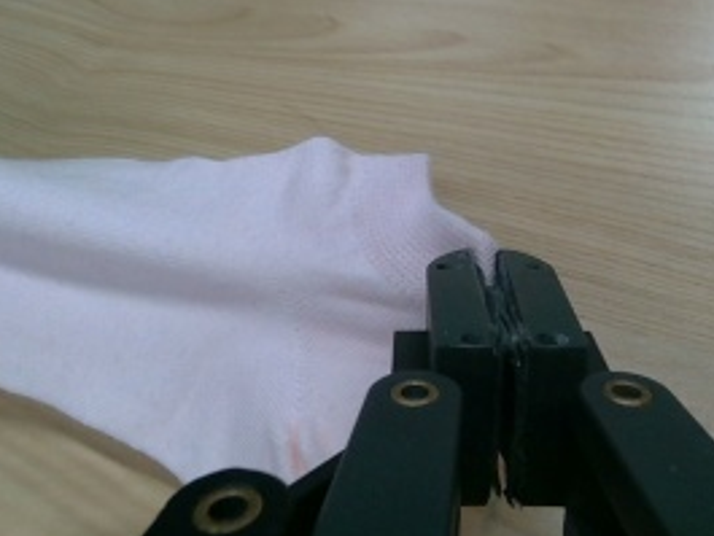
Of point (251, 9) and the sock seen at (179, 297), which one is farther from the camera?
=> point (251, 9)
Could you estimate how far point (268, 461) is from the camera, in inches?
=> 3.9 inches
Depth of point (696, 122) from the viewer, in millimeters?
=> 154 millimeters
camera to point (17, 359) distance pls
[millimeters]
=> 141 millimeters
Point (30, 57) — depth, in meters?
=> 0.261 meters
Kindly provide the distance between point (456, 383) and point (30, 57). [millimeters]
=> 257 millimeters
